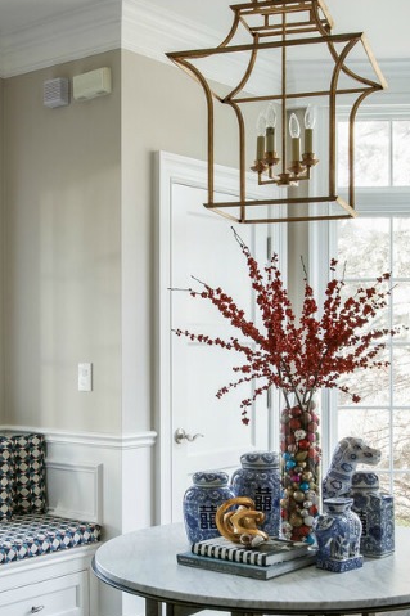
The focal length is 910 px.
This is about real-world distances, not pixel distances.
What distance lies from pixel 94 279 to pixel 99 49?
99 cm

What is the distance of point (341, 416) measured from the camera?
16.1 feet

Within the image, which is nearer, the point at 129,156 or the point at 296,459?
the point at 296,459

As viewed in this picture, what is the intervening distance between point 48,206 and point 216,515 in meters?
2.34

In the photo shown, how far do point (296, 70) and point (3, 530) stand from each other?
2850 mm

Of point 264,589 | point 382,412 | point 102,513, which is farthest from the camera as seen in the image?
point 382,412

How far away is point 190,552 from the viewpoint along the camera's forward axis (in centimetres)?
219

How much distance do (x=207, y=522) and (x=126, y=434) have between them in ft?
5.22

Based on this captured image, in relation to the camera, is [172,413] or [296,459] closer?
[296,459]

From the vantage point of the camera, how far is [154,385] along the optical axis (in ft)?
13.2

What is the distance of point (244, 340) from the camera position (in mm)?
4606

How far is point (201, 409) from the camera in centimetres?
430

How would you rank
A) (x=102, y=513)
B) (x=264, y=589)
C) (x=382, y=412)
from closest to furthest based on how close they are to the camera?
(x=264, y=589) < (x=102, y=513) < (x=382, y=412)

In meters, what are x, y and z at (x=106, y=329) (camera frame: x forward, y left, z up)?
(3.95, 0.43, -0.10)

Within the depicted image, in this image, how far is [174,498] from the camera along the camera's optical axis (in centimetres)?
409

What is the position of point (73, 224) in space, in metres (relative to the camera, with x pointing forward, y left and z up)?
(4.11, 0.59, 0.37)

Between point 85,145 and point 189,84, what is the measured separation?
627 millimetres

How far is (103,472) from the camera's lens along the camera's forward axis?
390 centimetres

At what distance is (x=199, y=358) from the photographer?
4.31 meters

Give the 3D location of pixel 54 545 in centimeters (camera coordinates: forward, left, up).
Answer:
(364, 61, -97)

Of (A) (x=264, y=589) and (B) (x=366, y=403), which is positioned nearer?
(A) (x=264, y=589)

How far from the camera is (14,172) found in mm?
4382

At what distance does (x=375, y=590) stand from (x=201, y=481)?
57 cm
